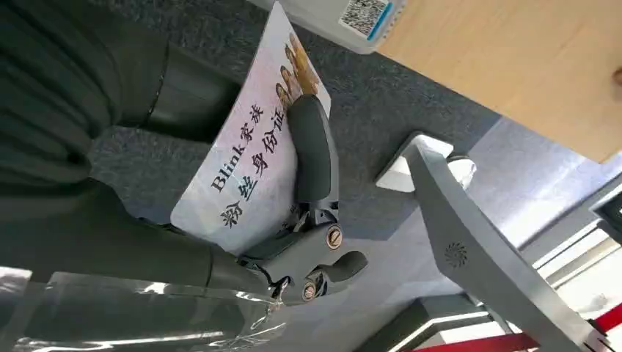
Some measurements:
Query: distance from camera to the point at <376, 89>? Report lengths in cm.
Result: 117 centimeters
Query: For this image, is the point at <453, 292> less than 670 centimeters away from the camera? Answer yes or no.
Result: yes
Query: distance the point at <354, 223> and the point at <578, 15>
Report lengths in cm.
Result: 154 centimeters
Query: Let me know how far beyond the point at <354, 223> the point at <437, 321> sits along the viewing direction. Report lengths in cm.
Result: 113 centimeters
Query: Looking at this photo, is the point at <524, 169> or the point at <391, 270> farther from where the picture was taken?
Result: the point at <391, 270>
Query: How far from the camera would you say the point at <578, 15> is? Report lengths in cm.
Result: 26 centimeters
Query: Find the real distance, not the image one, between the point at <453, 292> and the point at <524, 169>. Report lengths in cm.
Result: 183 centimeters
